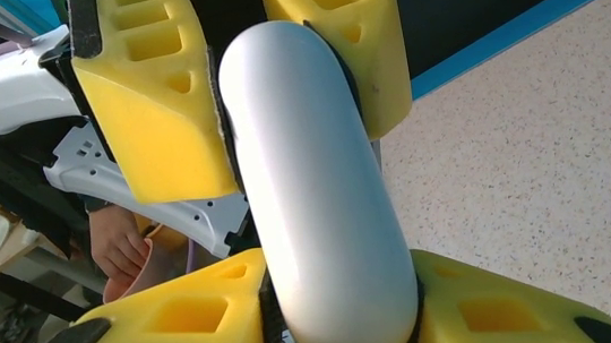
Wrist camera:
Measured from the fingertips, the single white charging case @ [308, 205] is 3.4 cm away.
